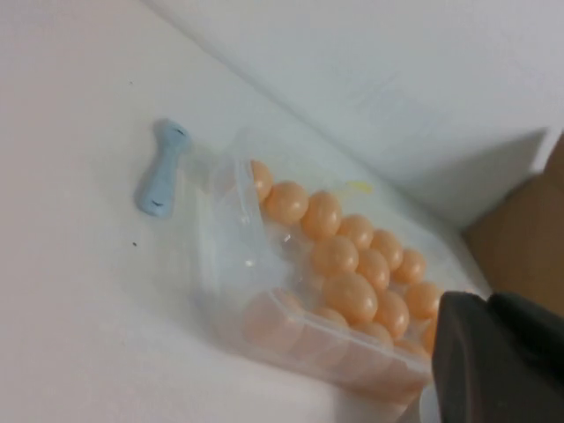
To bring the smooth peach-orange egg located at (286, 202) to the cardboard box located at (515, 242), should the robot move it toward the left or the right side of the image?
Right

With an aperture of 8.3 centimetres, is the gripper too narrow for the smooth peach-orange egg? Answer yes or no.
No

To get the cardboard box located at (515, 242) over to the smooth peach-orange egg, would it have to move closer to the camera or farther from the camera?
Closer

